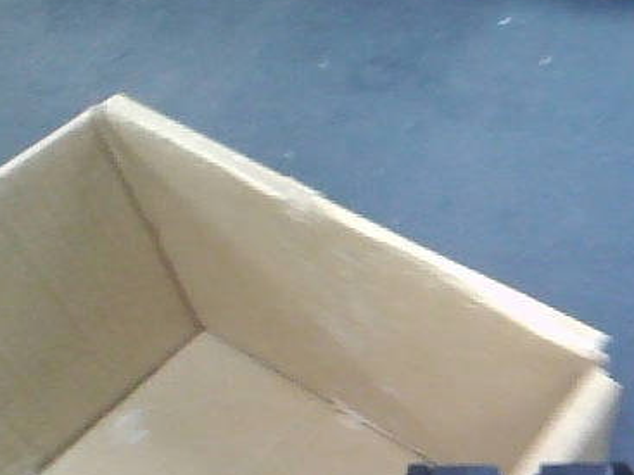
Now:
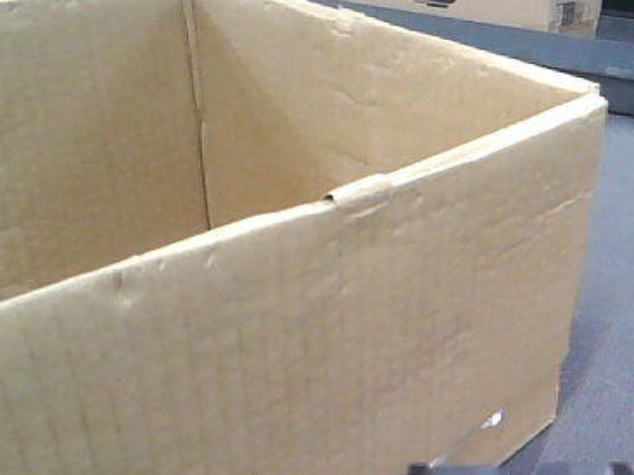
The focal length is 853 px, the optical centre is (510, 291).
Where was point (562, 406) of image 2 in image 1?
out of view
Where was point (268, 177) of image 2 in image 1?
[245, 296]
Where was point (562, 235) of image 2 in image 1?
out of view
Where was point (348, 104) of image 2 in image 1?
[319, 275]
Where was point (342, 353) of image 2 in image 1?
out of view
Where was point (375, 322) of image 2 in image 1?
out of view
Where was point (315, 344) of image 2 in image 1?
out of view
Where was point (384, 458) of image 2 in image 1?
out of view
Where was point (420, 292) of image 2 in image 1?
out of view
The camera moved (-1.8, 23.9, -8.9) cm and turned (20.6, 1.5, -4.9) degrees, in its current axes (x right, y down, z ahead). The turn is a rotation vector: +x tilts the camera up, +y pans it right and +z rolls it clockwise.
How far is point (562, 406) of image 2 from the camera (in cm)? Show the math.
Same point in image 1: out of view, so can't triangulate
Depth by eye ~ 50.1 cm
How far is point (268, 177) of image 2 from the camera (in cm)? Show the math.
Same point in image 1: (245, 296)
Lens distortion: small
Corrected for the turn = (245, 296) rotated by (-20.6, -1.5, 4.9) degrees = (189, 592)
Parallax in y = 592 - 177 = 415 px
Pixels from centre = 592 - 291 = 301 px
Depth = (focal length * move down - pixels from centre * move ahead) / parallax = (853 * 23.9 - 301 * (-8.9)) / 415 = (20386.7 - (-2678.9)) / 415 = 23065.6 / 415 = 55.6 cm
